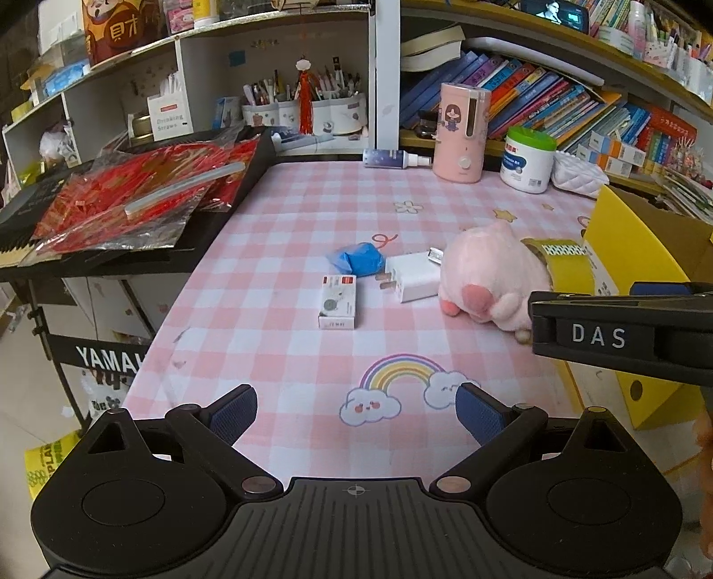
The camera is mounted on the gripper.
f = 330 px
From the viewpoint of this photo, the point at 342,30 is 60.4 cm away.
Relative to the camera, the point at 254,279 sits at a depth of 33.3 cm.
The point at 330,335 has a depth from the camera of 27.9 cm.
